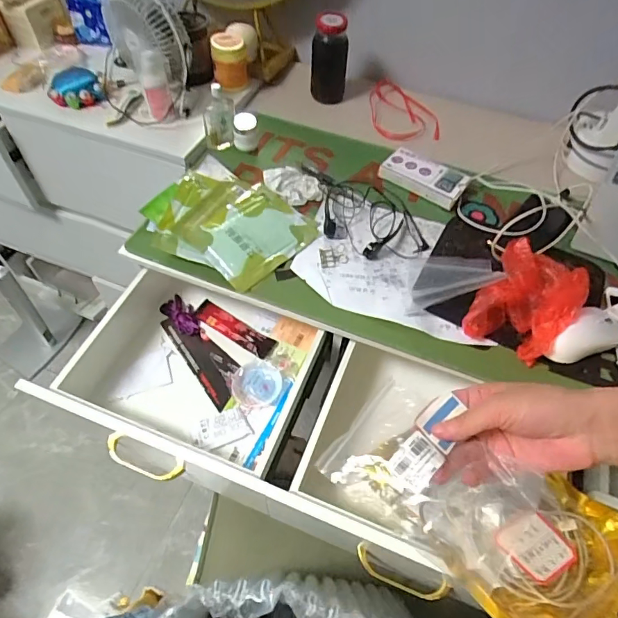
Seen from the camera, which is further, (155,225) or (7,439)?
(7,439)

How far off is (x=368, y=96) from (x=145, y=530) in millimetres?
1178

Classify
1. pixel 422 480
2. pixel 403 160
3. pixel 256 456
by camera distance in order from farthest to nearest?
1. pixel 403 160
2. pixel 256 456
3. pixel 422 480

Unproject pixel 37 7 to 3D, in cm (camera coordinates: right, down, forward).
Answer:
(-55.5, -61.7, 92.9)

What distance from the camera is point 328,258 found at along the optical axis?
657mm

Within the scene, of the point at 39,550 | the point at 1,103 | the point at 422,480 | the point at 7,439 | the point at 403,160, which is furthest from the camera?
the point at 7,439

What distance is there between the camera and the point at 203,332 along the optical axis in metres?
0.717

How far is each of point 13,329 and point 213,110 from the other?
1.245m

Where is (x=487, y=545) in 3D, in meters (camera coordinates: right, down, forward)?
(0.177, 0.234, 0.449)

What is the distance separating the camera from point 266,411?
64.1cm

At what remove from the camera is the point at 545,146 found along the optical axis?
82.5 centimetres

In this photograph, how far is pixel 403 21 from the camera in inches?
30.95

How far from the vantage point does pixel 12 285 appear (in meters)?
1.216

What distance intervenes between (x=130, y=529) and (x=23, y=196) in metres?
0.862

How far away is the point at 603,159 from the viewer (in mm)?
741

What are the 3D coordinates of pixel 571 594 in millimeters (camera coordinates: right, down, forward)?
(242, 262, 417)

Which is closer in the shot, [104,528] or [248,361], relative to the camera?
[248,361]

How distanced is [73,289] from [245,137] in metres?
1.014

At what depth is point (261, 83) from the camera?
919 millimetres

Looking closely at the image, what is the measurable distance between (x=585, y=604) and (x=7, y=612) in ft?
4.008

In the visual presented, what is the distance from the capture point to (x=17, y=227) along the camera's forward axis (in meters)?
1.170

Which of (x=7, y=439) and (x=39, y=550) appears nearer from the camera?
(x=39, y=550)

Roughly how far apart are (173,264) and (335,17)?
51.8cm
